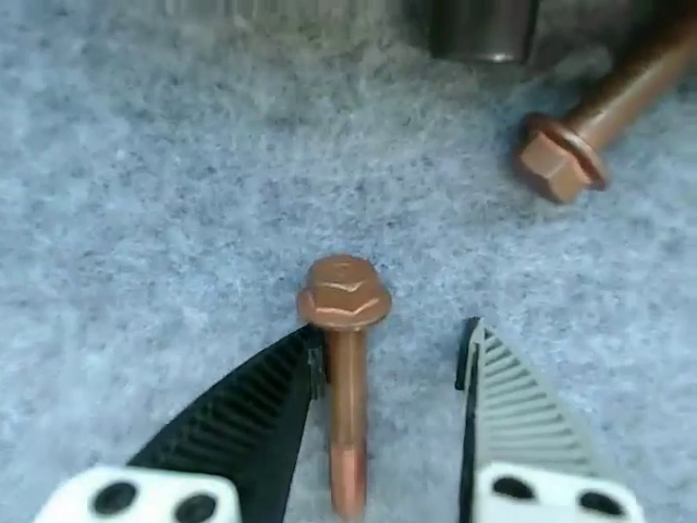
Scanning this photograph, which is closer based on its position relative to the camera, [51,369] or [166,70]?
[166,70]

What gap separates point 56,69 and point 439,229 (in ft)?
0.27

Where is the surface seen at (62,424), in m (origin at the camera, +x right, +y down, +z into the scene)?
(-0.070, 0.043, 0.126)

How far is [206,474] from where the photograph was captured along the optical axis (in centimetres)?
7.9

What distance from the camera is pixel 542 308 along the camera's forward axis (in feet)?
0.37

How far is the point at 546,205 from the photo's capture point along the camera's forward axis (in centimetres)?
10.2

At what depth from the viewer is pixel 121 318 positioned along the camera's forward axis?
0.11 metres

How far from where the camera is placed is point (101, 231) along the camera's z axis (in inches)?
4.15

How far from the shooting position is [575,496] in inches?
2.81

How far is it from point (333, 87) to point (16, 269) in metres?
0.08

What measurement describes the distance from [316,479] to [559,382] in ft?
0.23

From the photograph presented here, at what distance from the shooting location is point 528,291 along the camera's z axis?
0.360 ft

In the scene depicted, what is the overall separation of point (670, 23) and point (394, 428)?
0.10 meters

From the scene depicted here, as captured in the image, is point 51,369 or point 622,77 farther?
point 51,369

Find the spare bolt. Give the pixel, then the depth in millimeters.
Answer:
[588, 121], 88 millimeters

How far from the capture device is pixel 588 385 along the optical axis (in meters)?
0.12

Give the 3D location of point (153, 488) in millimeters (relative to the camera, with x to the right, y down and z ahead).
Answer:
(-27, 34, 72)
